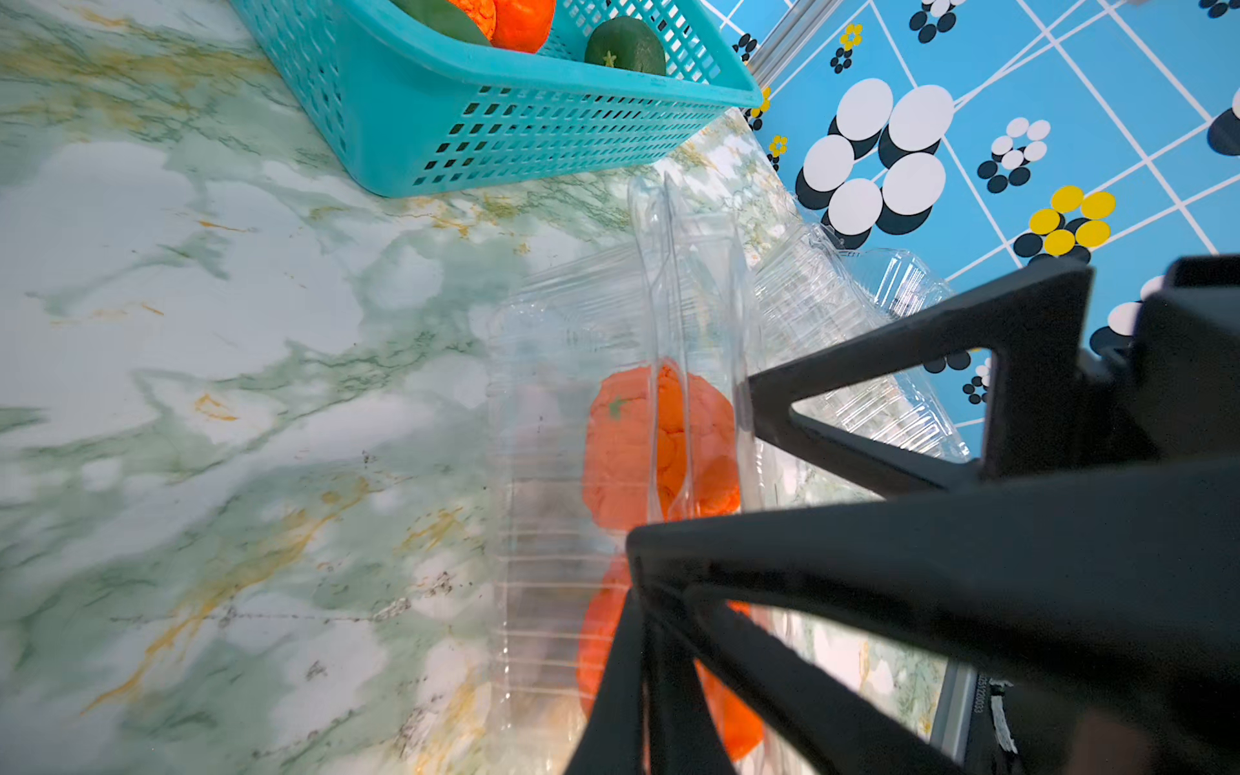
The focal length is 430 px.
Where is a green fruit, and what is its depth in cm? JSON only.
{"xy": [626, 46], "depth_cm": 35.8}
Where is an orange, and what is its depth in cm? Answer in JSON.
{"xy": [514, 36], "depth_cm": 31.7}
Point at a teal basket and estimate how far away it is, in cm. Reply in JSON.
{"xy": [436, 114], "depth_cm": 17.5}
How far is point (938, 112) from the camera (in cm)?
59.6
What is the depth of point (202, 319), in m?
0.15
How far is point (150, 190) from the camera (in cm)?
16.2
